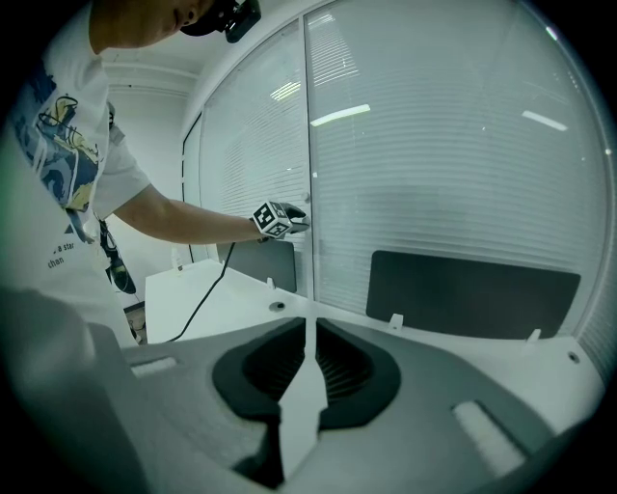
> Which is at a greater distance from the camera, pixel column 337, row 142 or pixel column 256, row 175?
pixel column 256, row 175
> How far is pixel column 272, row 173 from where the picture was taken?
59.3 cm
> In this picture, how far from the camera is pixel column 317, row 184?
49.4 cm
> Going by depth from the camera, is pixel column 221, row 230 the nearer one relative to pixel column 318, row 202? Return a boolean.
true
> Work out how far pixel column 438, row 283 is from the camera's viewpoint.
30.1 cm
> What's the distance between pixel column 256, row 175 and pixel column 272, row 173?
11.3 cm
